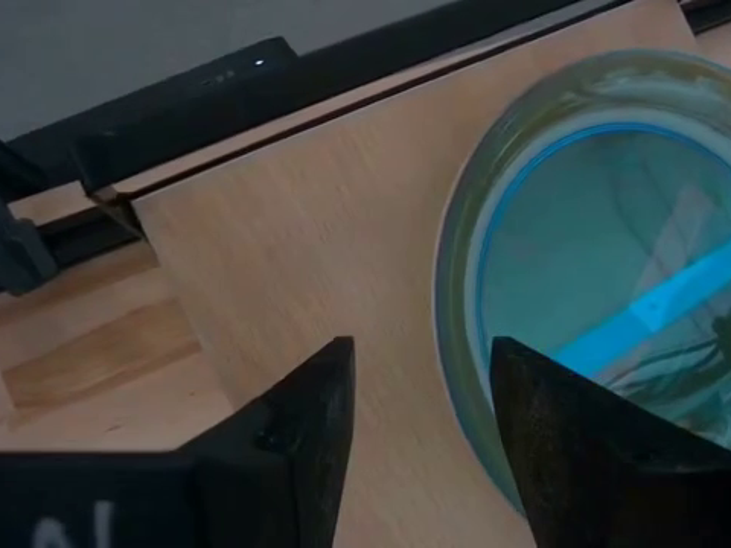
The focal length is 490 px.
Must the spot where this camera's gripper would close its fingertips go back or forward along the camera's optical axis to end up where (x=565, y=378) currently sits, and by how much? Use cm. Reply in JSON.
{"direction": "back", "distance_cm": 2.7}

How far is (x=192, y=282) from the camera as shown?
0.424ft

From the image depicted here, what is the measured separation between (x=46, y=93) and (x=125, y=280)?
3.139ft

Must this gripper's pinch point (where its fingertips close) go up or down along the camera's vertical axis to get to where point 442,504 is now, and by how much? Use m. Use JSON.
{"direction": "down", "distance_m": 0.044}

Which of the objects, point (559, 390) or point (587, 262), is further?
point (587, 262)

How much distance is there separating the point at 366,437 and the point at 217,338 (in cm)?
4.7

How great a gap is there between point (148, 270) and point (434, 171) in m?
0.186

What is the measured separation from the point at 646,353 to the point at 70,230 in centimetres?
25.8

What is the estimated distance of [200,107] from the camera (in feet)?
0.345

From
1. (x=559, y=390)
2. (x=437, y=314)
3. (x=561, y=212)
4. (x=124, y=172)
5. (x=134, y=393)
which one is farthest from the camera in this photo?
(x=134, y=393)

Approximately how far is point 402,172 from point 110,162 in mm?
73

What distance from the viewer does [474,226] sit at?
0.445ft

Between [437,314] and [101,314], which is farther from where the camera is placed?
[101,314]

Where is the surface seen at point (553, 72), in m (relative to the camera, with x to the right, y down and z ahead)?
(0.056, -0.060, 0.145)

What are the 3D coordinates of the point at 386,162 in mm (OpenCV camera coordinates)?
(6, -31, 139)

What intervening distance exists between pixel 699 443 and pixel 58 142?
0.984 ft

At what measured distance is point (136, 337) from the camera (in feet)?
0.858

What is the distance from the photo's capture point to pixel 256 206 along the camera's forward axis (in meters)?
0.133

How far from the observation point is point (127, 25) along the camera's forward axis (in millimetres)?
1042

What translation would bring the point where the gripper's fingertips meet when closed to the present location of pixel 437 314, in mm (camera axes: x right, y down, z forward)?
(4, -10, 20)

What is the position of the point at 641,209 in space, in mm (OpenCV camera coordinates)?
(90, -21, 156)

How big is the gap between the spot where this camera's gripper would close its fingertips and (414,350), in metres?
0.027

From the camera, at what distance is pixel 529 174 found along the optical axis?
14.5cm

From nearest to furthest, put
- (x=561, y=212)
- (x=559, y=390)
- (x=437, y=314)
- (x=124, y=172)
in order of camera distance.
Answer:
(x=559, y=390)
(x=124, y=172)
(x=437, y=314)
(x=561, y=212)

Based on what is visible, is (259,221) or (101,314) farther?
(101,314)

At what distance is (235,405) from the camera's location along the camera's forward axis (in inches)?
5.11

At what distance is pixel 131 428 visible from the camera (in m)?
0.256
